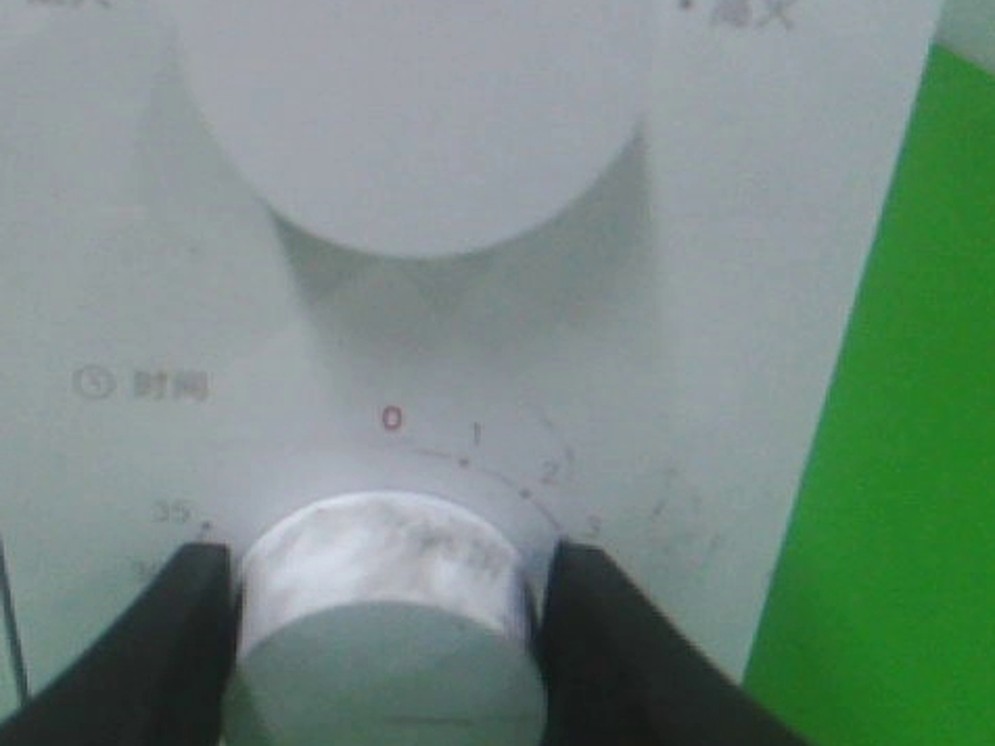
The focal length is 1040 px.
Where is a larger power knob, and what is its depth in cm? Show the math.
Location: (417, 42)
Endpoints: (184, 73), (649, 73)
Size in pixels = 649 - 184 = 465 px
True size ~ 3.6 cm
Distance from the camera = focal length * true size / size in pixels = 1040 * 3.6 / 465 = 8.1 cm
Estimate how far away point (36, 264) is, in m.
0.106
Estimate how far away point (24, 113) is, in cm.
9.8
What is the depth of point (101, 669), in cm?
8.5
